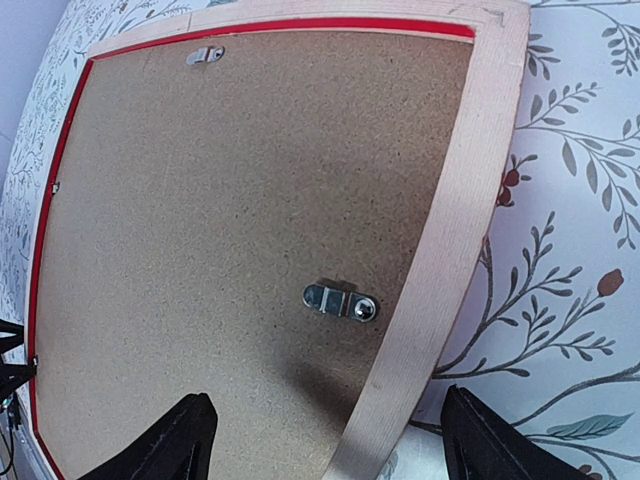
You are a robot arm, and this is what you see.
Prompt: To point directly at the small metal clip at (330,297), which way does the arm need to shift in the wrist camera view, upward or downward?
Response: up

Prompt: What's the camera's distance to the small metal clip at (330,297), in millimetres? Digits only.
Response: 108

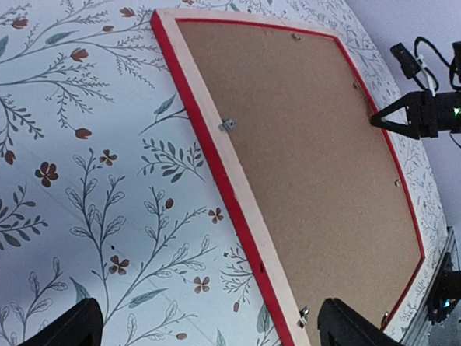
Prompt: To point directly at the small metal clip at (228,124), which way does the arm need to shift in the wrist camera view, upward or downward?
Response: up

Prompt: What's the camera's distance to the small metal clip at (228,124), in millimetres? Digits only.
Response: 215

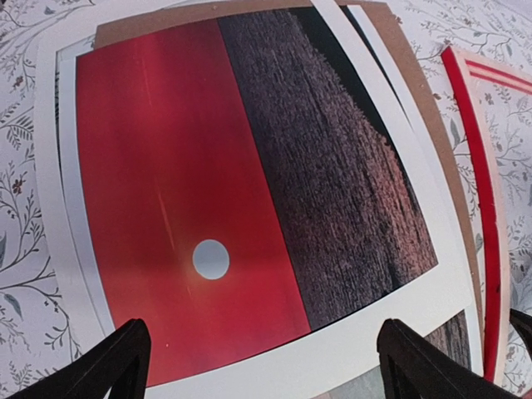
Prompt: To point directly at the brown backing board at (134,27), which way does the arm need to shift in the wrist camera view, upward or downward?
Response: up

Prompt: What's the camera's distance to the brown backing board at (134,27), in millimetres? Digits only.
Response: 211

